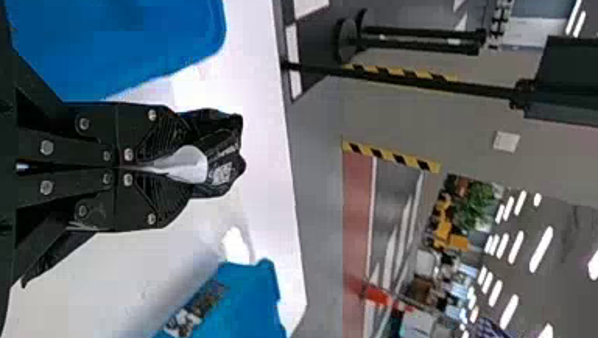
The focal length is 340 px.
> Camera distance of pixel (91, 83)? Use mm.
229 mm, roughly.
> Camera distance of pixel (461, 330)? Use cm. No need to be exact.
Approximately 823 cm.
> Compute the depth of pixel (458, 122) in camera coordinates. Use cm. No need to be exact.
Close to 225 cm.
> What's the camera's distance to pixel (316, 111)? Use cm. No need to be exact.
It's roughly 234 cm from the lens.
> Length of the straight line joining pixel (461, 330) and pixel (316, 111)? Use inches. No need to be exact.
Around 327 in.
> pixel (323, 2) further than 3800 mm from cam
Nope.
